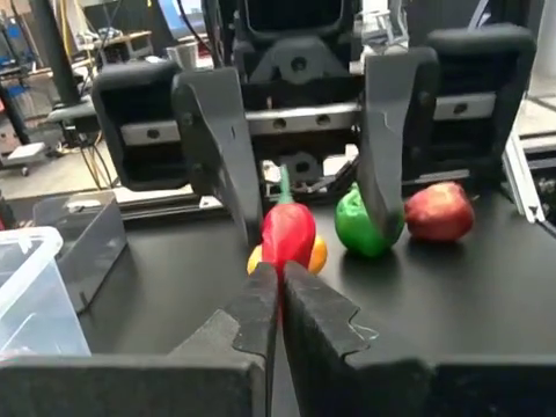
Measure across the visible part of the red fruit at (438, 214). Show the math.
Physical size ≈ 6.9 cm
Endpoints: (429, 187), (447, 241)
Size in pixels = √((447 − 429)² + (241 − 187)²) = 57 px
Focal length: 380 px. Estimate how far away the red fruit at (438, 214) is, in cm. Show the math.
Distance = focal length × physical size / size in pixels = 380 × 6.9 / 57 = 46.0 cm
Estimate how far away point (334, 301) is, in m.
0.078
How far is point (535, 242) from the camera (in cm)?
43.6
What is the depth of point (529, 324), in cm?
34.0
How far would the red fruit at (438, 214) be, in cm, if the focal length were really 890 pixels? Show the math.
Distance = focal length × physical size / size in pixels = 890 × 6.9 / 57 = 107.7 cm
